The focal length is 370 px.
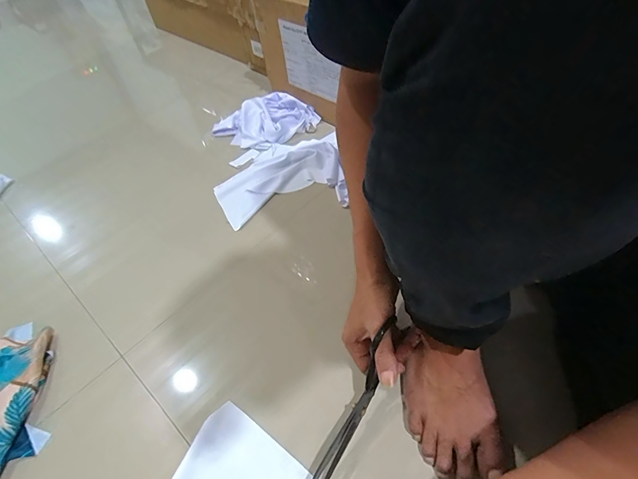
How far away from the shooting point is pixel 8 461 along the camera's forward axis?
18.09 inches

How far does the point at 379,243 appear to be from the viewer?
462 millimetres

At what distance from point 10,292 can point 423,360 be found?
0.843 metres

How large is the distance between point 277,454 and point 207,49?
3.552ft

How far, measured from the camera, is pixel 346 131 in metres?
0.458

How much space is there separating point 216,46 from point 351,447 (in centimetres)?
108.8

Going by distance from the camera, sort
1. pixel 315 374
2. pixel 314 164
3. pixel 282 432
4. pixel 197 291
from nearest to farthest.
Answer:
1. pixel 282 432
2. pixel 315 374
3. pixel 197 291
4. pixel 314 164

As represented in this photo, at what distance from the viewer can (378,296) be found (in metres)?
0.439

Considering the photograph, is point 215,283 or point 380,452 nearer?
point 380,452

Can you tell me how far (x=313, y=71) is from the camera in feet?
2.595

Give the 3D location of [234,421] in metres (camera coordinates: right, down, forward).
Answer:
(-0.108, 0.234, 0.472)

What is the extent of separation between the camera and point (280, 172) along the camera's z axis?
77.3 cm

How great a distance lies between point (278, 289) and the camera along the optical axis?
660 millimetres

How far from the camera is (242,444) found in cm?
45.4

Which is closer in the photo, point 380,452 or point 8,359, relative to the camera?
point 380,452

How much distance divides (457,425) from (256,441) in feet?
0.789

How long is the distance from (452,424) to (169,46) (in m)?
1.385

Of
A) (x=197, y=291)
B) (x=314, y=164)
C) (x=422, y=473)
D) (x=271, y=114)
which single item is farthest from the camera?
(x=271, y=114)

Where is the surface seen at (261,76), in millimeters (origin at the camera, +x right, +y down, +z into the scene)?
(-166, -471, 1064)

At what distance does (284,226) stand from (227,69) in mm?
649

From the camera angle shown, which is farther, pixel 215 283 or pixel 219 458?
pixel 215 283

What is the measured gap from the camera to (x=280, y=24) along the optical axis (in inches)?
30.54

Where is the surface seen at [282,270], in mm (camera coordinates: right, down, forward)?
(-67, 56, 667)
